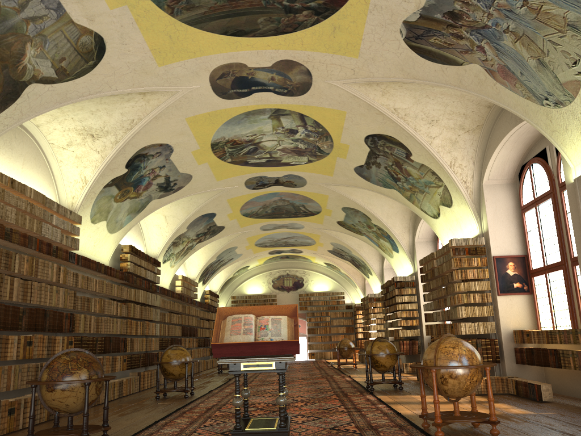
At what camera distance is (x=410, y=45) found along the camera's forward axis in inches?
380

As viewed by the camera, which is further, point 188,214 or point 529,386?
point 188,214

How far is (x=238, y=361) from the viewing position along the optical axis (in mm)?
7143

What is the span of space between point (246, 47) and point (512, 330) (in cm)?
917

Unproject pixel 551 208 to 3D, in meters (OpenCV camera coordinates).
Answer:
(5.96, -0.46, 11.48)

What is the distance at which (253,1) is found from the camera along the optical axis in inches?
363

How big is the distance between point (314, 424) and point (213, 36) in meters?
7.61

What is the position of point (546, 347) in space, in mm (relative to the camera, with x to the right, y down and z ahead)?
(6114, 2854, 12007)

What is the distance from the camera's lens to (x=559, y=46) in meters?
7.61

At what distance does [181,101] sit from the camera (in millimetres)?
12302

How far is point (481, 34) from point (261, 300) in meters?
30.6

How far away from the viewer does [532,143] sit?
39.6 ft

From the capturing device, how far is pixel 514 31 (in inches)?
315

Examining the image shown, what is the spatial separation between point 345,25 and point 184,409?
8750 mm

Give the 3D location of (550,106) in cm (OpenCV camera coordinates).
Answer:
(444, -208, 859)

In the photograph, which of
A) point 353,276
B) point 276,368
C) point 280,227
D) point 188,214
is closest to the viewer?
point 276,368

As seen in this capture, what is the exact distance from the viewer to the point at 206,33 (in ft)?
32.7

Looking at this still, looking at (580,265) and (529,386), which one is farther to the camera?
(529,386)

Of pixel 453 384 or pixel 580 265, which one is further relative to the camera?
pixel 580 265

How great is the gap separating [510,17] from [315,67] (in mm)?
4532

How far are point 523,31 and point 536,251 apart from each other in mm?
6193

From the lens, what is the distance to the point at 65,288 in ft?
43.9

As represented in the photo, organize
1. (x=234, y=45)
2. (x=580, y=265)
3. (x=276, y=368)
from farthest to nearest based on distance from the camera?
(x=234, y=45), (x=580, y=265), (x=276, y=368)
